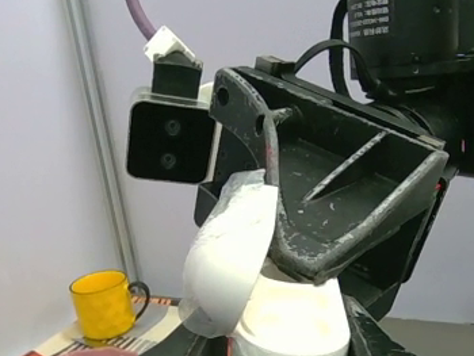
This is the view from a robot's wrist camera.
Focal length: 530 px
The lateral move that lines the hand up with the flipped-open lid is 1.0 centimetres to the left.
